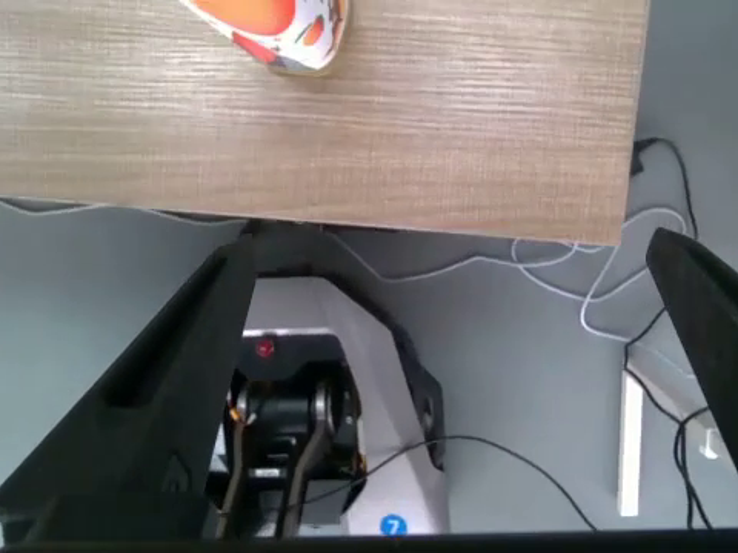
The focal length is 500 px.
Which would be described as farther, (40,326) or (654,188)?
(40,326)

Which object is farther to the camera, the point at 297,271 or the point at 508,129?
the point at 297,271

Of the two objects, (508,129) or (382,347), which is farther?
(382,347)

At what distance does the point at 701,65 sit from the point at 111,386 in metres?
1.20

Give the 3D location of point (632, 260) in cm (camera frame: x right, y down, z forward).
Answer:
(55.5, -3.5, 100.6)

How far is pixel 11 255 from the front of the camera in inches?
46.01

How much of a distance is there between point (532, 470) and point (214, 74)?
1.06 metres

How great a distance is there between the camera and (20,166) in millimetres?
349

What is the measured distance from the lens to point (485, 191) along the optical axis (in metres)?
0.30

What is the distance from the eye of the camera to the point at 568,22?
11.09 inches

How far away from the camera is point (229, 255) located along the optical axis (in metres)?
0.10

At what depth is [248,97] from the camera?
0.32 meters

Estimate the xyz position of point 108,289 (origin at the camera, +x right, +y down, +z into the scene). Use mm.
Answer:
(-558, 27, 1131)

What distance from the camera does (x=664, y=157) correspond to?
0.97 m

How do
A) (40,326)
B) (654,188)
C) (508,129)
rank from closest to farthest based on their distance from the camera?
1. (508,129)
2. (654,188)
3. (40,326)

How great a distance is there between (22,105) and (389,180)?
24.7cm

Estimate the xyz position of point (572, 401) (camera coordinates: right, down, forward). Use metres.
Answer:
(0.440, 0.269, 1.044)

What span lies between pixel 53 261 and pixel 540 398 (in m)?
1.10

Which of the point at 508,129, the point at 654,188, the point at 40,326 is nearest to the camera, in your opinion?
the point at 508,129

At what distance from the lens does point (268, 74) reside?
313mm

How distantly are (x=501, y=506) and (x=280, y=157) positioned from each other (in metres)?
1.05

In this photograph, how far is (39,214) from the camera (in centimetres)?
114.9

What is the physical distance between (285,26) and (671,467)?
4.024 ft
